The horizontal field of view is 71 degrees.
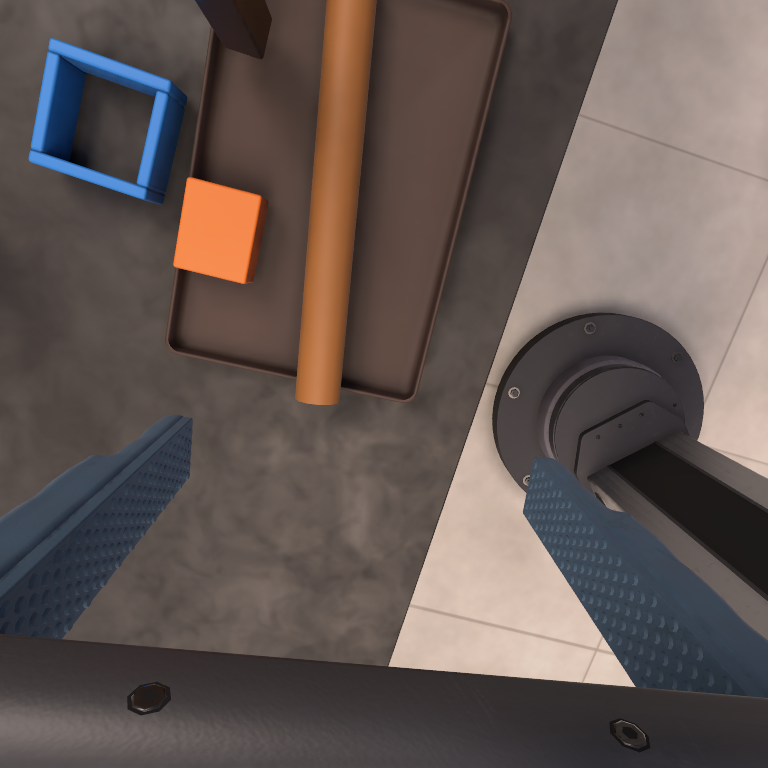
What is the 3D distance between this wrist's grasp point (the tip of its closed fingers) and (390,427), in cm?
22.7

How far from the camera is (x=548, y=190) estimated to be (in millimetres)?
397

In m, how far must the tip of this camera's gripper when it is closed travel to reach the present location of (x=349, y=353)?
0.217

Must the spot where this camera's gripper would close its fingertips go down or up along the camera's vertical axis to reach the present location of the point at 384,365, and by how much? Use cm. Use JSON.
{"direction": "up", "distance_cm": 4.6}

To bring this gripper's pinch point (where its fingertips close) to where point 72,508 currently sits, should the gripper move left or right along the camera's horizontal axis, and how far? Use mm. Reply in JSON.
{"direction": "left", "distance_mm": 63}

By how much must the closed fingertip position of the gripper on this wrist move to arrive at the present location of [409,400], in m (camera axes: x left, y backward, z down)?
(-0.027, -0.204, -0.019)

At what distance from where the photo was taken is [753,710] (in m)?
0.074

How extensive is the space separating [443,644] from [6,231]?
4.423 ft

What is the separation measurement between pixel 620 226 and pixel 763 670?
4.050ft

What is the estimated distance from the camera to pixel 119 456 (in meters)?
0.154

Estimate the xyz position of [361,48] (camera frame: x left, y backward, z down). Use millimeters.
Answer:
(14, -339, -211)

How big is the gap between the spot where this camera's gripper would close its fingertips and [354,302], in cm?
22.2

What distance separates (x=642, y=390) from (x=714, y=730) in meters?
1.159

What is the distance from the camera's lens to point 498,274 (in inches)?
16.10

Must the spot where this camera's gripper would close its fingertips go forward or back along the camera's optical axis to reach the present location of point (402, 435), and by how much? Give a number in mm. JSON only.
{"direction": "forward", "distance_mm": 229}

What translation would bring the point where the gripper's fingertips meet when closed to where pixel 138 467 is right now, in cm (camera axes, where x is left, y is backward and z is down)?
(6.1, 5.6, -0.8)

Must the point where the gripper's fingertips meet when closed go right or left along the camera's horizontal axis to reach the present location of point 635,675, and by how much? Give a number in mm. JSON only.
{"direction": "right", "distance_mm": 67}

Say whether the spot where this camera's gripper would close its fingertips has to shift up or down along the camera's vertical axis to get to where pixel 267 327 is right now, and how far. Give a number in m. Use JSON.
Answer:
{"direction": "up", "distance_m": 0.074}

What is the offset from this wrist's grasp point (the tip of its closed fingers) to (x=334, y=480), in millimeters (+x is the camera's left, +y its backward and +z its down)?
(33, -235, 47)

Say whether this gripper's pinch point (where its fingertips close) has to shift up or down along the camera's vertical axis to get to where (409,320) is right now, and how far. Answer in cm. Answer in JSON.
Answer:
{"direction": "up", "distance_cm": 8.0}
